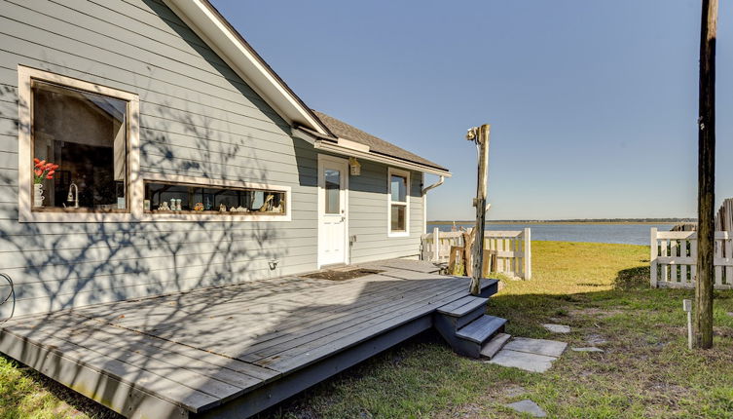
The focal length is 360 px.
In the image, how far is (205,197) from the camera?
516cm

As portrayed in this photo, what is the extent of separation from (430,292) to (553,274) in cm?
609

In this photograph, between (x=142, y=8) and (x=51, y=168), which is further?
(x=142, y=8)

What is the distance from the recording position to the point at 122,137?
4.30 meters

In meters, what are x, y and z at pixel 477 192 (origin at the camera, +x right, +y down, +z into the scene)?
(1.52, -0.23, 4.97)

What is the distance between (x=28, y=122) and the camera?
3.56m

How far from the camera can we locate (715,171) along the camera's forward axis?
3543mm

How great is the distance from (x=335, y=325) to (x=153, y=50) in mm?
4103

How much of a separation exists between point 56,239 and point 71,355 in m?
1.86

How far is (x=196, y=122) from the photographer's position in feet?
16.4

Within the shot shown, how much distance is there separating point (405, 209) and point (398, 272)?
304cm

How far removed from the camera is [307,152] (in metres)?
6.75

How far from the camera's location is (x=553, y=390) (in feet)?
9.32

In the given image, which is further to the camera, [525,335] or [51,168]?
[525,335]

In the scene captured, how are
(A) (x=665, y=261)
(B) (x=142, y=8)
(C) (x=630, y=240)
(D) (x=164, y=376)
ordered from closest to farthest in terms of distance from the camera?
(D) (x=164, y=376) → (B) (x=142, y=8) → (A) (x=665, y=261) → (C) (x=630, y=240)

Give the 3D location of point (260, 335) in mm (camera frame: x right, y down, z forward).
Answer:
(-871, 1035, 2973)

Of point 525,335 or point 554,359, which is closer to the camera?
point 554,359

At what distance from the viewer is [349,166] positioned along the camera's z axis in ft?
25.2

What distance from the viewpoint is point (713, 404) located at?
2.49m

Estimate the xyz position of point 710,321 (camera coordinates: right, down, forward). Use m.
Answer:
(3.39, 1.10, 3.57)

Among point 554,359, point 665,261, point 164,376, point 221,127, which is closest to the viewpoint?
point 164,376

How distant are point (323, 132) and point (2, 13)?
4.00 metres

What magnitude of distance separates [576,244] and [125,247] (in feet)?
70.2
